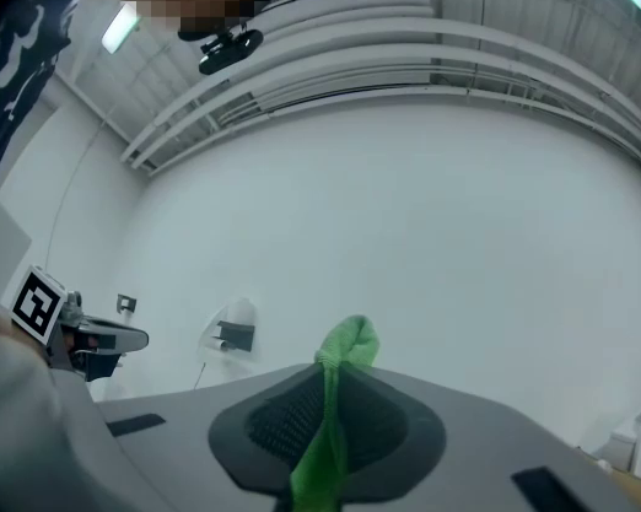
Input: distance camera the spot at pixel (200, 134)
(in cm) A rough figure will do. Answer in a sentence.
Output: From the viewpoint of this photo, the spot at pixel (200, 134) is 186 centimeters away.
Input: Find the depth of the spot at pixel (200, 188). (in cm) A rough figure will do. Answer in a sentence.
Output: The camera sees the spot at pixel (200, 188) at a depth of 136 centimeters.
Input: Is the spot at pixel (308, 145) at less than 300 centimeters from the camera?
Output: Yes.
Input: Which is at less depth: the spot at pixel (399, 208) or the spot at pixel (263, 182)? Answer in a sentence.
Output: The spot at pixel (399, 208) and the spot at pixel (263, 182) differ in depth, and the closer of them is the spot at pixel (399, 208).
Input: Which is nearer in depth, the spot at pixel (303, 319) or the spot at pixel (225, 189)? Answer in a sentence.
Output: Of the spot at pixel (303, 319) and the spot at pixel (225, 189), the lower depth value goes to the spot at pixel (303, 319).
